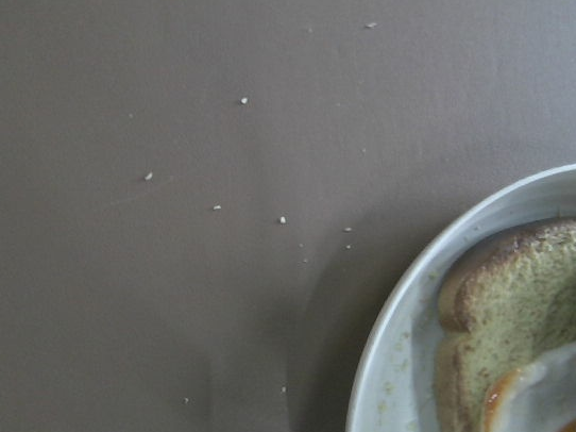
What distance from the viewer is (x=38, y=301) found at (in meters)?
0.161

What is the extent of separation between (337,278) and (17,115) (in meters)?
0.119

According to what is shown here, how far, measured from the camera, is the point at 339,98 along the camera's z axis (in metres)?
0.180

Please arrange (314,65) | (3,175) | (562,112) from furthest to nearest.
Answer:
1. (562,112)
2. (314,65)
3. (3,175)

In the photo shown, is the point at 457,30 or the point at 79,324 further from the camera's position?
the point at 457,30

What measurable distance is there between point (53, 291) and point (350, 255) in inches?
3.98

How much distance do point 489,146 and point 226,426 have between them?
5.71 inches

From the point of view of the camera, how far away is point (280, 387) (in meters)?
0.178

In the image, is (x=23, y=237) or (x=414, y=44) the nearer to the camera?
(x=23, y=237)

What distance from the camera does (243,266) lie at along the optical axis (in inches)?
6.87

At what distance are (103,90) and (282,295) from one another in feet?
0.299

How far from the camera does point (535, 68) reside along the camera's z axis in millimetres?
198

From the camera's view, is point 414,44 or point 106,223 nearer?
point 106,223

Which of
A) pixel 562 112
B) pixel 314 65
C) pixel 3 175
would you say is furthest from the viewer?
pixel 562 112

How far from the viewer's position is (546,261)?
0.175 m

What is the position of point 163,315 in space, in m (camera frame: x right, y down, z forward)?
(-0.042, 0.034, 0.169)

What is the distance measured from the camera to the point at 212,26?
17.0cm

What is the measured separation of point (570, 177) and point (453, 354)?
0.077m

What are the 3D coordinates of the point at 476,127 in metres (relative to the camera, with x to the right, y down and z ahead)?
(0.074, -0.035, 0.192)

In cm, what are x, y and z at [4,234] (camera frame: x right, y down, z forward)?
(-8.9, 0.6, 15.8)

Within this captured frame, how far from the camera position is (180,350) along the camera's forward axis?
0.171m

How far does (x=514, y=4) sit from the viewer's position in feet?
0.640

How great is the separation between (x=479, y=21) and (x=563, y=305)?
0.370 feet
